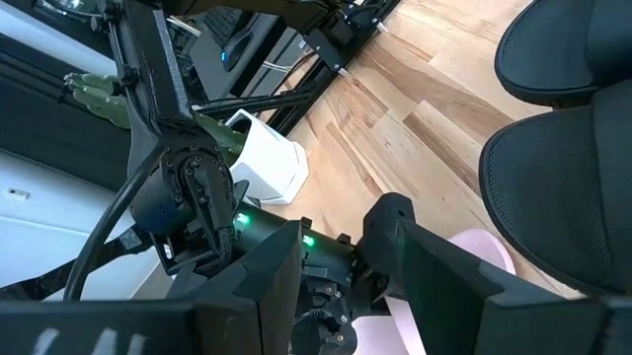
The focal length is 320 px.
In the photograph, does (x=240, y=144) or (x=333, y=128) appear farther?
(x=333, y=128)

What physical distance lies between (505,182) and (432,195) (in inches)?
9.06

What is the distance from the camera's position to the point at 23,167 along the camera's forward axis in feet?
8.187

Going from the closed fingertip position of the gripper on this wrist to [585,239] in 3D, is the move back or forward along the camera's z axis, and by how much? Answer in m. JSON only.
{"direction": "forward", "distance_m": 0.036}

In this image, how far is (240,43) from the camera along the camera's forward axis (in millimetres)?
885

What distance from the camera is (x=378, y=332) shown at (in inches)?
13.91

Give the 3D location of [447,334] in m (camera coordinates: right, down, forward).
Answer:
(0.028, 0.035, 0.071)

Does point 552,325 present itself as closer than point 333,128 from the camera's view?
Yes

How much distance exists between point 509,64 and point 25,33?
384.1 centimetres

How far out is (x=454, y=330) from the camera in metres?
0.068

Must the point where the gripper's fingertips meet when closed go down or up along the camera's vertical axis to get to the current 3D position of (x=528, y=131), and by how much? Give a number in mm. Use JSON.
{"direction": "up", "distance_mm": 45}

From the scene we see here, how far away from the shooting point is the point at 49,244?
2.636 metres

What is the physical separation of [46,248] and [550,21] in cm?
351.0

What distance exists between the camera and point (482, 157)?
0.192m

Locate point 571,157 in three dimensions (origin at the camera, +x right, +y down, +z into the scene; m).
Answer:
(0.124, -0.010, 0.159)

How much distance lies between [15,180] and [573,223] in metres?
3.415

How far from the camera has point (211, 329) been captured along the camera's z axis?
38 mm

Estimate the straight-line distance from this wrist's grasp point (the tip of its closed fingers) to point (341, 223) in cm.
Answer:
38.8

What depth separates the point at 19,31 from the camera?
269.5cm

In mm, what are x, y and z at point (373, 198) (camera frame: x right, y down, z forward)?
(74, 30, 467)

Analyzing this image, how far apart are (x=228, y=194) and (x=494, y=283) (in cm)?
18.3

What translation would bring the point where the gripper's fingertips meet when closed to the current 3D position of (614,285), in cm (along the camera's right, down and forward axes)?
(11.0, 2.6, 2.2)

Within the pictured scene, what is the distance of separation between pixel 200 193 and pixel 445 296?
176 mm

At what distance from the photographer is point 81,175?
2.646 metres

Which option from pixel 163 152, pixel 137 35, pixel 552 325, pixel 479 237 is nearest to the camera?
pixel 552 325

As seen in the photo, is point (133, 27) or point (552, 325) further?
point (133, 27)

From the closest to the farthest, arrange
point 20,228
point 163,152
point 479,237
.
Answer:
point 163,152
point 479,237
point 20,228
